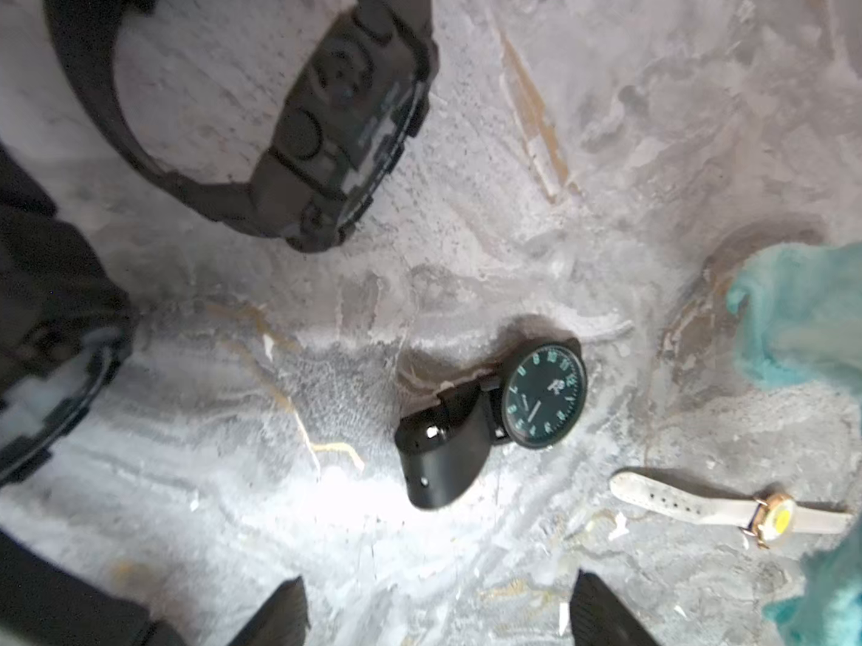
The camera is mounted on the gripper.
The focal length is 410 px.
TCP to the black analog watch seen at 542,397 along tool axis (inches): 2.8
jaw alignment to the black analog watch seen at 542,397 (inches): right: 1.5; up: 0.3
